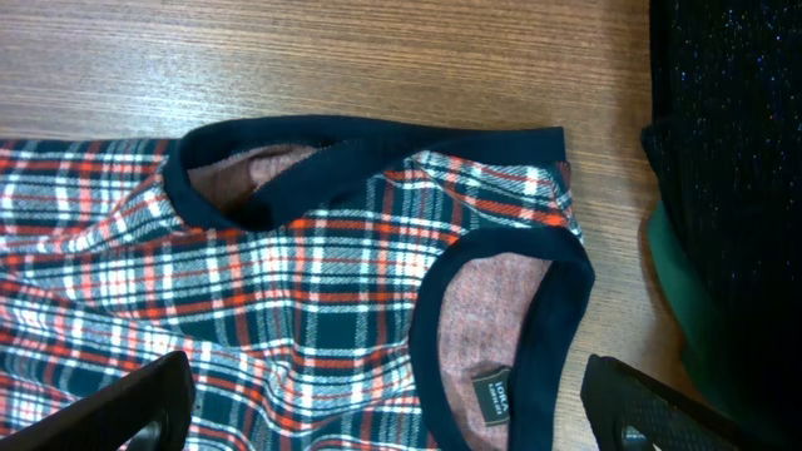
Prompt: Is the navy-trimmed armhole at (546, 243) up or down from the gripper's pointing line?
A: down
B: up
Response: A

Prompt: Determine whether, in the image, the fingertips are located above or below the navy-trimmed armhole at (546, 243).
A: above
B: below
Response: B

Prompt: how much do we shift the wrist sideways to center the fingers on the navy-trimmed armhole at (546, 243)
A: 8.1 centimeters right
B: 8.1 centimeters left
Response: A

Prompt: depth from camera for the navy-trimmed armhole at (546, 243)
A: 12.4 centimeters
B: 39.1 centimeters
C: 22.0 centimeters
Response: C

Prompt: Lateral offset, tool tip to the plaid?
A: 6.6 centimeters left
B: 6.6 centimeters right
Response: A

